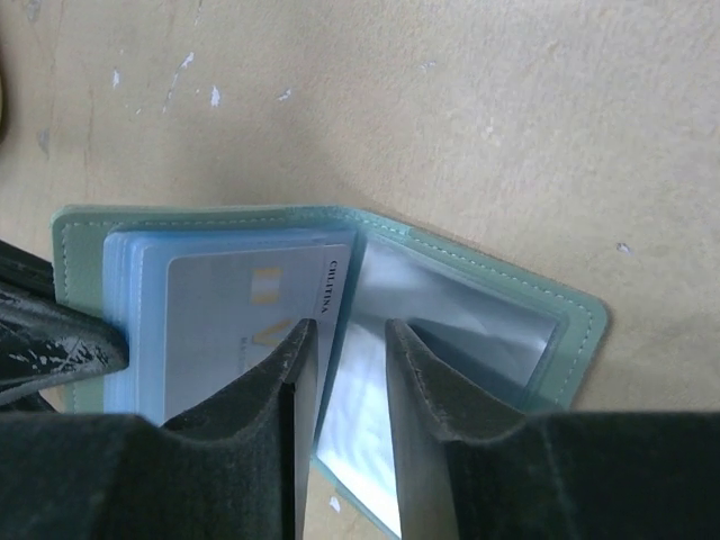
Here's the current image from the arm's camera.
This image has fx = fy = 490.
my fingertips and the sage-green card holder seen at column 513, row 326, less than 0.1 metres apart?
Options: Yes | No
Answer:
Yes
